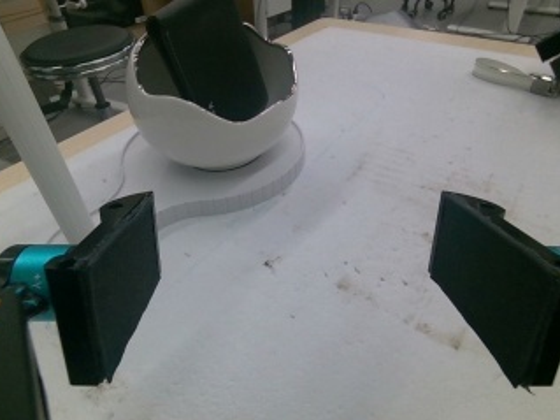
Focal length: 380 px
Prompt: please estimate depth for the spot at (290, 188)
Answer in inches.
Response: 13

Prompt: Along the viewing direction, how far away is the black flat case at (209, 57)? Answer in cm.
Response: 28

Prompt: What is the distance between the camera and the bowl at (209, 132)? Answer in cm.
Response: 26

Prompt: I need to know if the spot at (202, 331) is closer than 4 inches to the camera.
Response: no

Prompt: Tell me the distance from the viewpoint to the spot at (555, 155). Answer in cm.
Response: 35

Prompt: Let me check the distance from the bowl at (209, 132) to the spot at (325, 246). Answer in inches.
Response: 4

